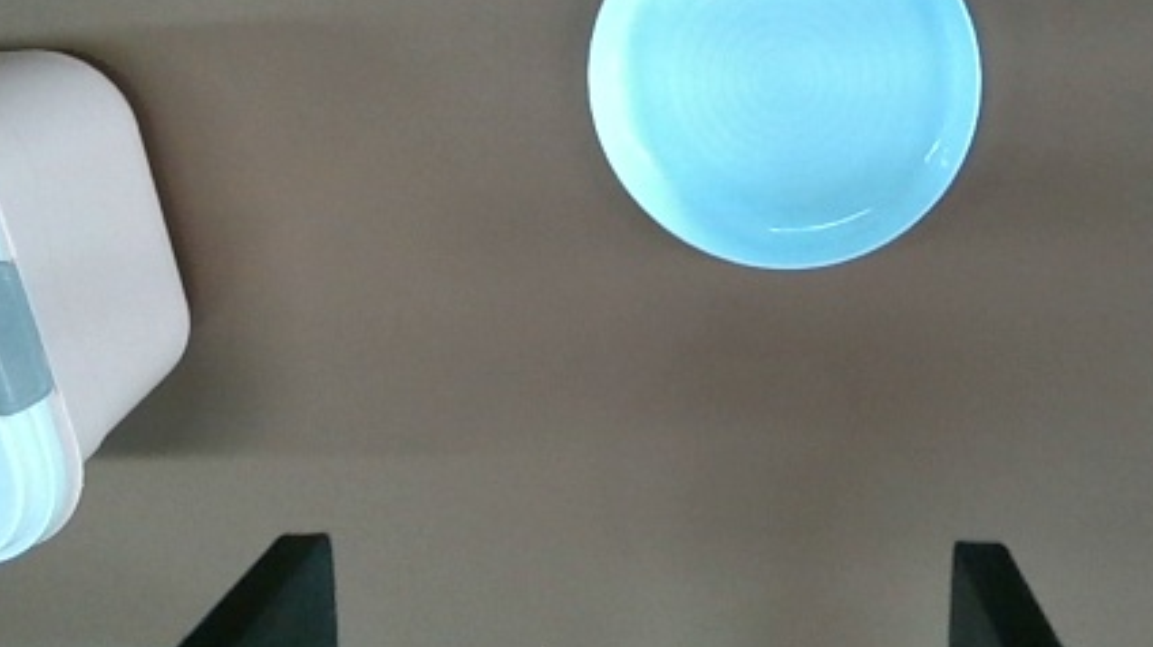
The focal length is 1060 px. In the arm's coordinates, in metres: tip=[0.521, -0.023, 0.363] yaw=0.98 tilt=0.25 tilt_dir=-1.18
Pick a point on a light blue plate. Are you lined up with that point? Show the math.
Light blue plate: pixel (784, 58)
Spot straight below the gripper: (798, 71)
Error right in the image ≈ -0.008 m
Error up in the image ≈ 0.006 m
Image right, in the arm's axes = (cos(yaw), sin(yaw)) = (cos(0.98), sin(0.98)) = (0.557, 0.830)
Image up, in the arm's axes = (-sin(yaw), cos(yaw)) = (-0.830, 0.557)
Move = error right × image right + error up × image up = -0.008 × (0.557, 0.830) + 0.006 × (-0.830, 0.557) = (-0.009, -0.003) m
New position = tip + move = (0.521, -0.023) + (-0.009, -0.003) = (0.512, -0.026) m
Length of the move = √((-0.009)² + (-0.003)²) = 0.009 m
Lined up (within 0.02 m)? 0.009 < 0.02, so yes
